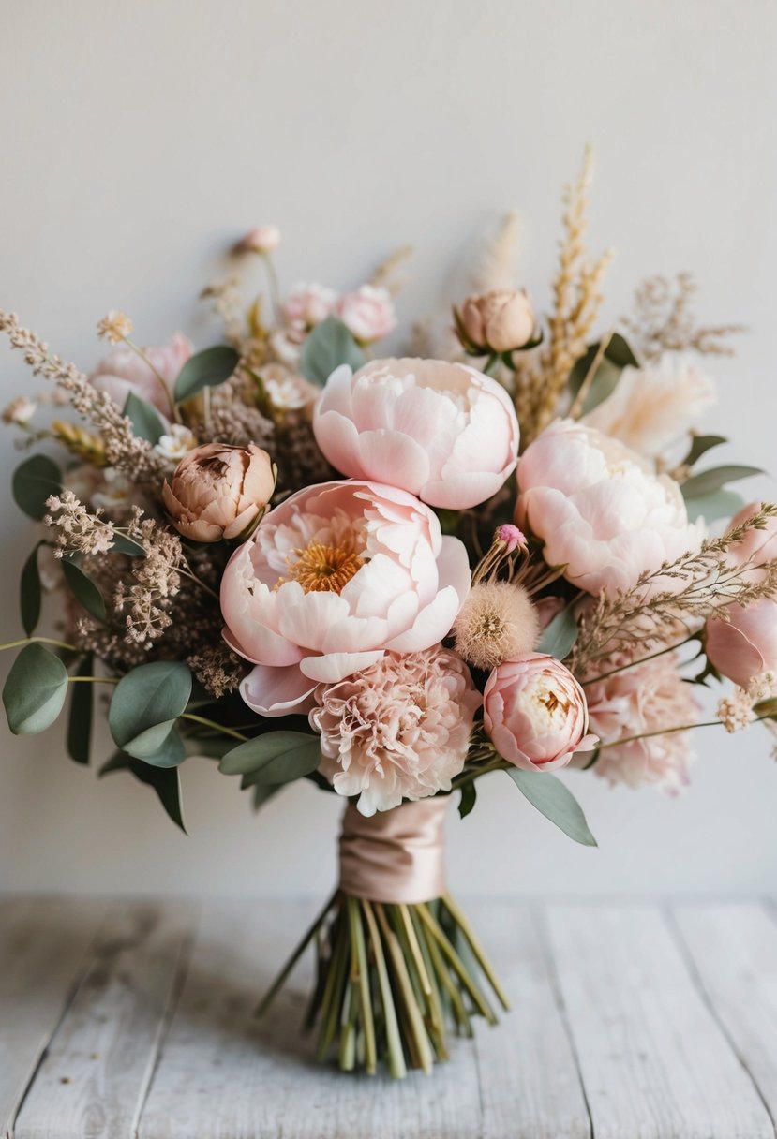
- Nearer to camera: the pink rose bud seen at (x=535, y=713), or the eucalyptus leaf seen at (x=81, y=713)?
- I'd say the pink rose bud.
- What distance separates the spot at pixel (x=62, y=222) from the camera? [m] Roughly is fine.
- I'd estimate 0.79 meters.
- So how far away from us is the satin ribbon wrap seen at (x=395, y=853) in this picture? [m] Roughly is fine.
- Somewhere near 0.72 meters.
